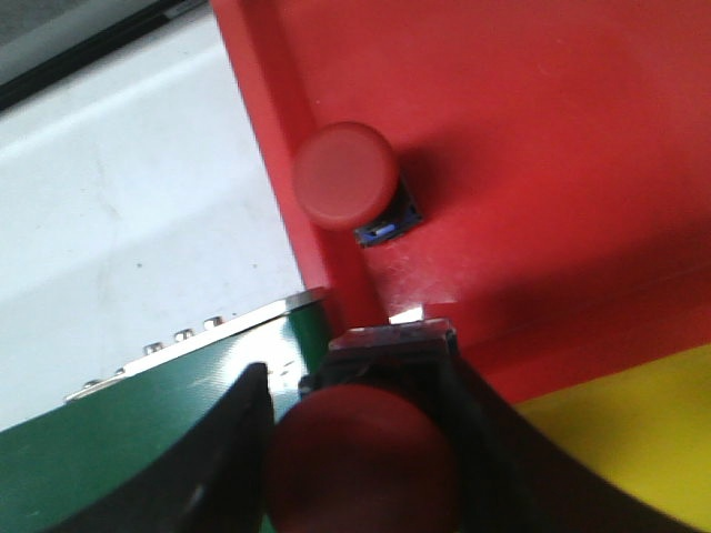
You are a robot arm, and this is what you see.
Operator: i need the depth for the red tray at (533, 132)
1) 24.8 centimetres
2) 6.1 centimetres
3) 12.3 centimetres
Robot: 1
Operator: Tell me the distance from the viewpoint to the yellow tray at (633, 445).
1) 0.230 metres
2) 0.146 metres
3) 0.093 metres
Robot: 1
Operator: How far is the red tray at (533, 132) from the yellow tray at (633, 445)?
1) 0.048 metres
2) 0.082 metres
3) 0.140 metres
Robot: 3
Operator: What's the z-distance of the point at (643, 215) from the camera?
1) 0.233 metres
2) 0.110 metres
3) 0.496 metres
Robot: 1
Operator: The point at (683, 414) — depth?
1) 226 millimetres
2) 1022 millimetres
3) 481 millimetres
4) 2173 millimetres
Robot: 1
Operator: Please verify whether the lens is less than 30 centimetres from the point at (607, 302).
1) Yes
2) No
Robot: 1
